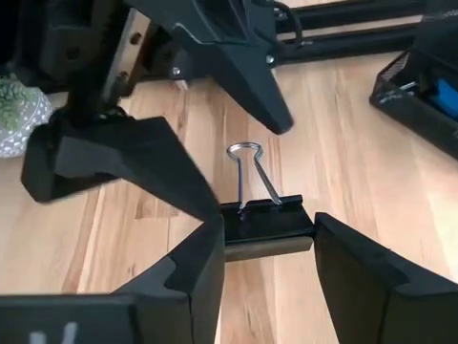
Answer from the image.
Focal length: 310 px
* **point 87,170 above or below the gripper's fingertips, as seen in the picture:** above
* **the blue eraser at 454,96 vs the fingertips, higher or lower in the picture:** higher
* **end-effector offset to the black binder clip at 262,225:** 0.3 cm to the left, 0.0 cm down and 0.0 cm forward
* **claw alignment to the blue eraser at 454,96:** 17.0 cm to the right and 2.4 cm up
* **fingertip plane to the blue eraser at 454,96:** 17.3 cm
